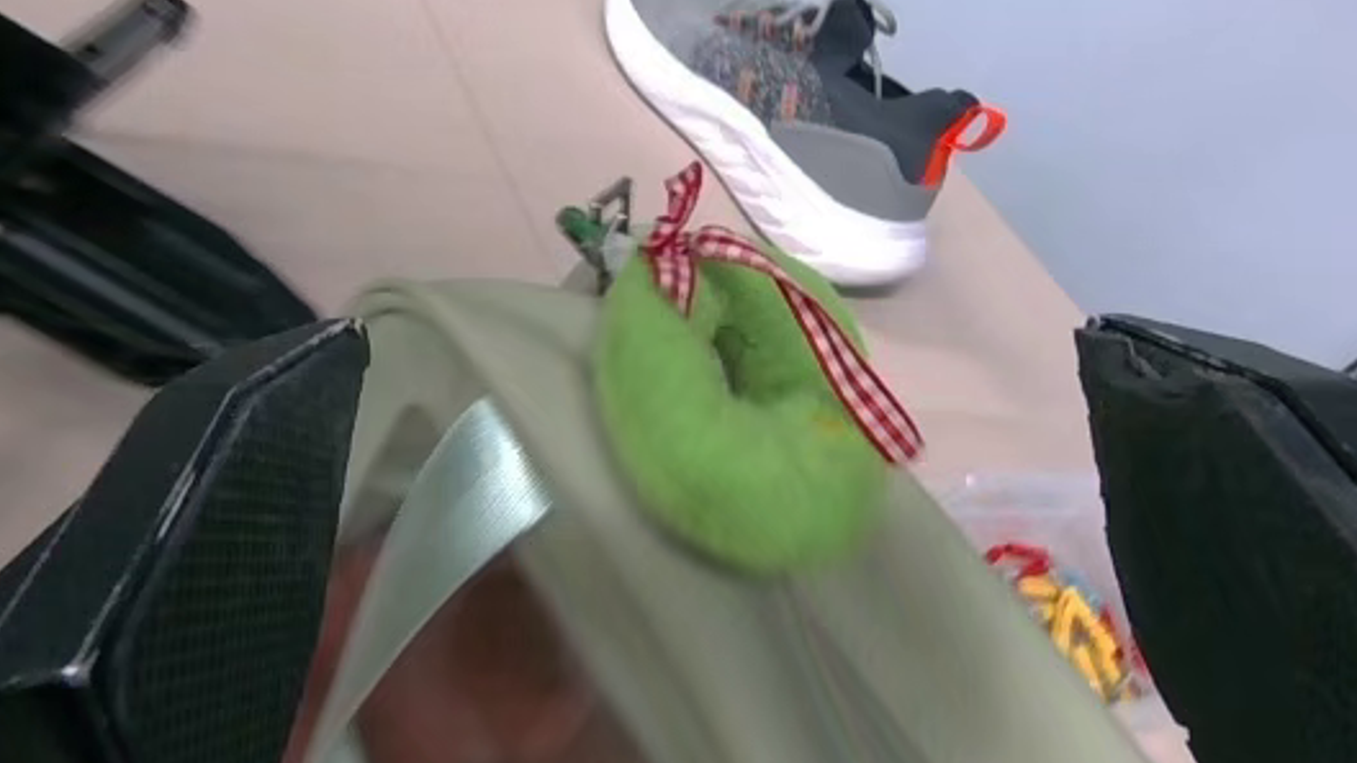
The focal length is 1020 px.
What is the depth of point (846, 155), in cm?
49.3
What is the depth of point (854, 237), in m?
0.487
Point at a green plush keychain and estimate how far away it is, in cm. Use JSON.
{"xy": [736, 409], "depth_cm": 17.4}
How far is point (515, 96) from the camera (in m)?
0.516
